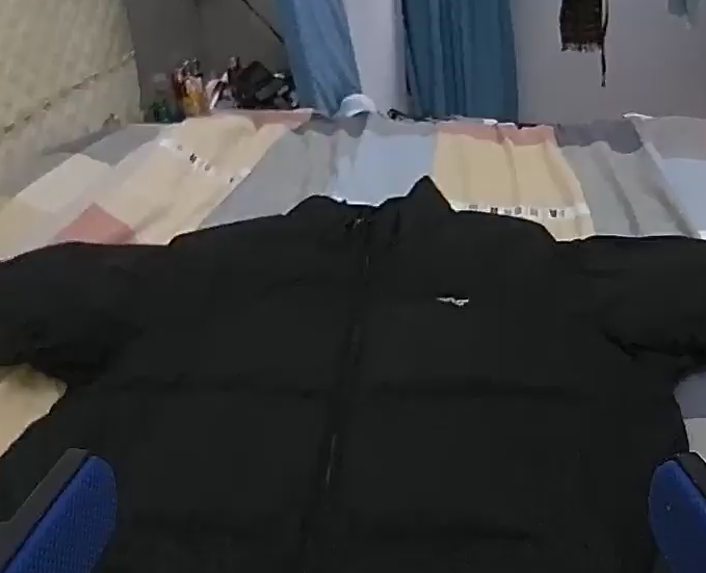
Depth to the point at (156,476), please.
459 millimeters
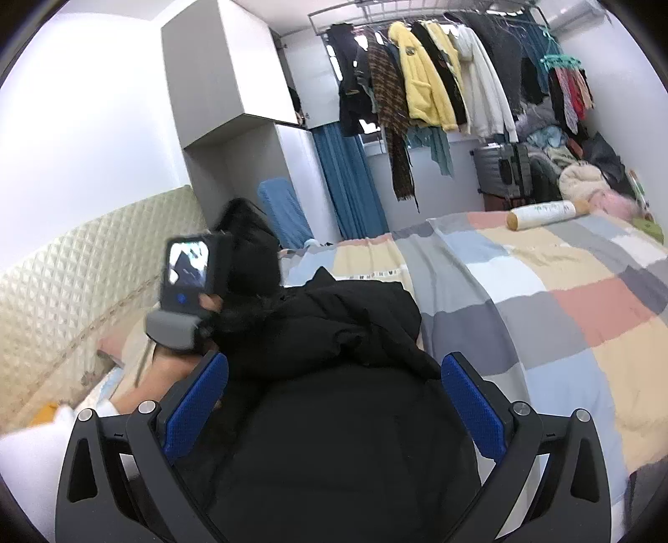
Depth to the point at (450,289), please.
503 millimeters
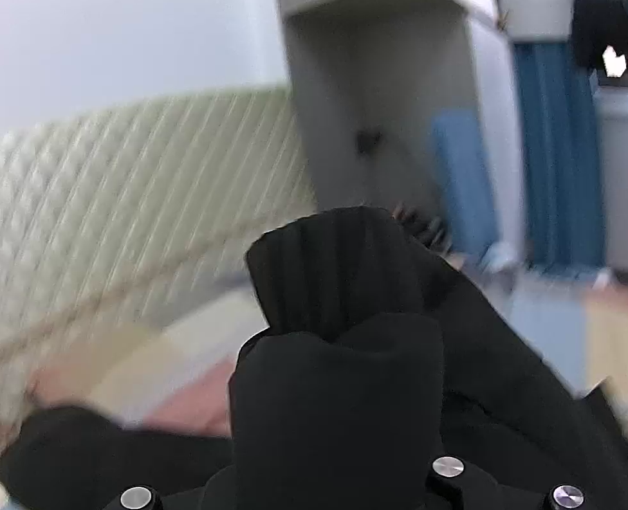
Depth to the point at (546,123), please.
1545 millimeters
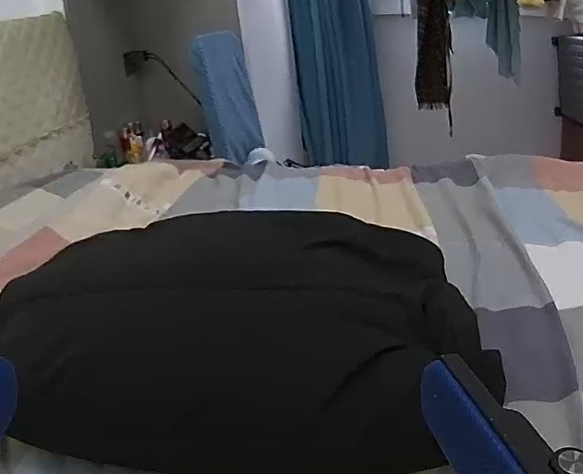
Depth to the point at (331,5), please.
2110 millimeters
